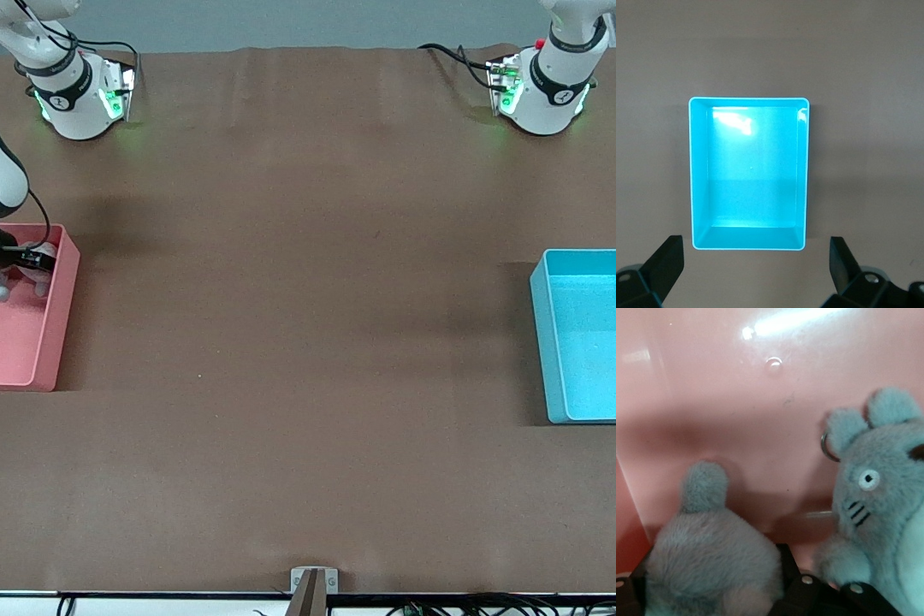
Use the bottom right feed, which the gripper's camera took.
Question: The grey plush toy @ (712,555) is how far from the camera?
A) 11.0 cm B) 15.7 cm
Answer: A)

